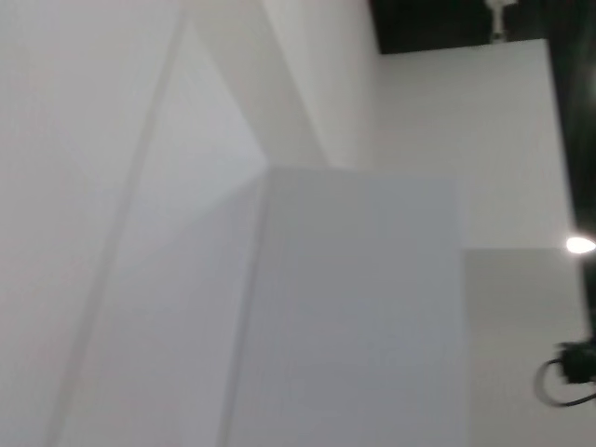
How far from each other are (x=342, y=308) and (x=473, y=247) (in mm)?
1205

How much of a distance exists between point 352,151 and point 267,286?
1.122 m

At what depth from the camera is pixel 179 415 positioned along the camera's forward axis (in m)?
0.800

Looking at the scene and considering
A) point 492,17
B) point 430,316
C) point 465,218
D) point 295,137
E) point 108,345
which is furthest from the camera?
point 492,17

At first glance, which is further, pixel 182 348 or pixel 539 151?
pixel 539 151

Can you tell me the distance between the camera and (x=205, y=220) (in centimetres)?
91.6

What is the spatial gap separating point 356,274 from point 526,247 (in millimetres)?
1190

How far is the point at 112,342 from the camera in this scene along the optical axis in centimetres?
66.9

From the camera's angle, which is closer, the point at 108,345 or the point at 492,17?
the point at 108,345

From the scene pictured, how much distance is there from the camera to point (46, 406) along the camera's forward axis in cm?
56.4

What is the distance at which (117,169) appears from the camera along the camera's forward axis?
0.697 m

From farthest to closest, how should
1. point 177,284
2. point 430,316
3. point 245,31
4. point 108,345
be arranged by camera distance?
point 245,31
point 430,316
point 177,284
point 108,345

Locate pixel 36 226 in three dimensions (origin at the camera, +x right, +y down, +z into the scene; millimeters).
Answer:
(-251, 1, 564)

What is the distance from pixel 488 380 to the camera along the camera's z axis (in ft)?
5.938

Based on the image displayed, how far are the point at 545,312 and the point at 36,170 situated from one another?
5.628 feet

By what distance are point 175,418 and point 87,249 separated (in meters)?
0.296

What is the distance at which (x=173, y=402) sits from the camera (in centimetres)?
79.0

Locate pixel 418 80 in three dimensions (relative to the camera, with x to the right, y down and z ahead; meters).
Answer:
(0.568, -0.654, 2.554)

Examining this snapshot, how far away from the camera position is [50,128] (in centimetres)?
58.9

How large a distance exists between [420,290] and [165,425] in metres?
0.478

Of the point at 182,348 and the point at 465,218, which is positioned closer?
the point at 182,348

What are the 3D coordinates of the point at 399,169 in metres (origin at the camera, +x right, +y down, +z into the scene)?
(0.445, -0.236, 2.337)

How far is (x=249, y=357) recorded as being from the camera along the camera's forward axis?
3.219ft
